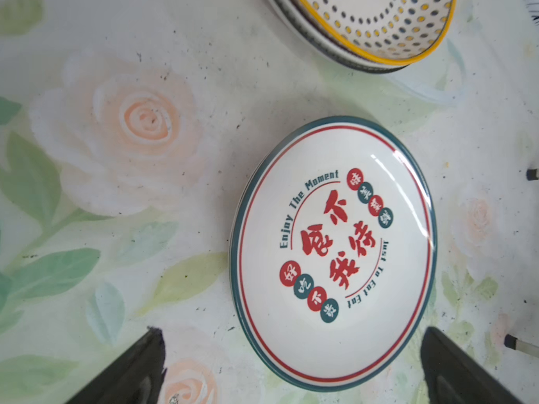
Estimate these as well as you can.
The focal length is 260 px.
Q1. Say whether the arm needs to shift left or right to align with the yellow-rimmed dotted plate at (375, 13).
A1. Right

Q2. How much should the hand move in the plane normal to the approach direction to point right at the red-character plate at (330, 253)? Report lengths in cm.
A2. 3.2 centimeters right, 5.1 centimeters down

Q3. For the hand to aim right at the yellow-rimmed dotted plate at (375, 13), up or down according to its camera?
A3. Up

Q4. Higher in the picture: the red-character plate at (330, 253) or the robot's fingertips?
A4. The red-character plate at (330, 253)

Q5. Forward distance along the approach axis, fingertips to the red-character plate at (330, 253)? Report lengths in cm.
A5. About 11.4 centimeters

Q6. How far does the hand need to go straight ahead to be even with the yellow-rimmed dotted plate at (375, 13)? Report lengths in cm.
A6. About 20.3 centimeters

